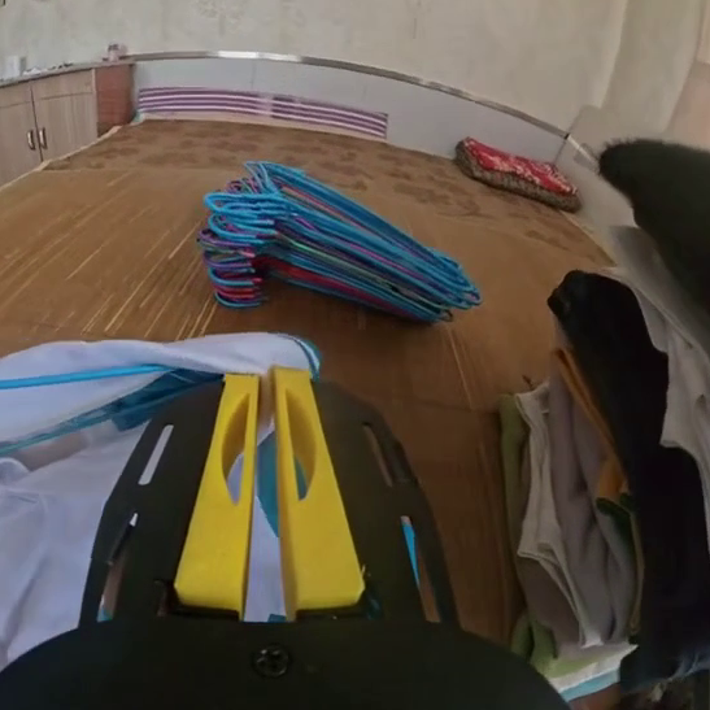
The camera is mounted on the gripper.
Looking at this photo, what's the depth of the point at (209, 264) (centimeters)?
About 41.9 centimeters
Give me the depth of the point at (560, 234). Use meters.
About 1.257 meters
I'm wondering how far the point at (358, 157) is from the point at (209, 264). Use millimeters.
About 1208 millimeters
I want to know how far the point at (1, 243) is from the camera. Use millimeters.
About 483 millimeters
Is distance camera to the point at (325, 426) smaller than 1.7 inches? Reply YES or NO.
NO
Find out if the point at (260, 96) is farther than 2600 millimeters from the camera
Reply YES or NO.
NO
